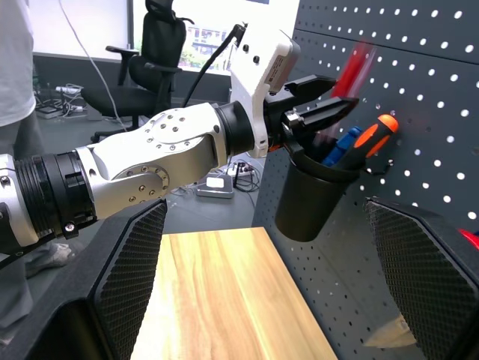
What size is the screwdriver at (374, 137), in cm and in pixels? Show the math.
Actual size ≈ 7.1 cm
Endpoints: (343, 169), (393, 118)
Apparent size = √((393 - 343)² + (169 - 118)²) = 71 px
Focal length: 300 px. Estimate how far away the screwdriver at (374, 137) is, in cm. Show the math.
Depth = focal length · actual size / apparent size = 300 · 7.1 / 71 = 30.0 cm
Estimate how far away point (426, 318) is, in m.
0.072
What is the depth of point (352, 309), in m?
0.386
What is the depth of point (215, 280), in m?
0.512
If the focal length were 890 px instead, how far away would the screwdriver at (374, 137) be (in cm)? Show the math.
Depth = focal length · actual size / apparent size = 890 · 7.1 / 71 = 89.0 cm
